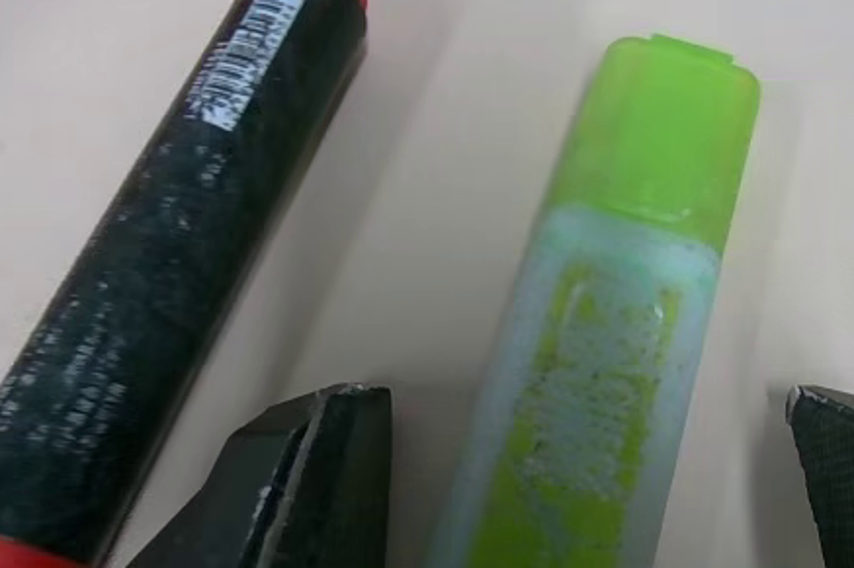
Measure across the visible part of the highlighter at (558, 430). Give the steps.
Actual size ≈ 2.5 cm
Endpoints: (475, 411), (674, 458)
Apparent size = sqrt((674 - 475)^2 + (458 - 411)^2) = 204 px
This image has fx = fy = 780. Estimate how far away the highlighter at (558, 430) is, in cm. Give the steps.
Depth = focal length * actual size / apparent size = 780 * 2.5 / 204 = 9.6 cm
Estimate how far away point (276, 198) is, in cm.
10.5
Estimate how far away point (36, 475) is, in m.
0.085
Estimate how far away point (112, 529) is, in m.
0.090
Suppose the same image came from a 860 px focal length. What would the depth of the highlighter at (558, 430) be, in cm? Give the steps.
Depth = focal length * actual size / apparent size = 860 * 2.5 / 204 = 10.5 cm
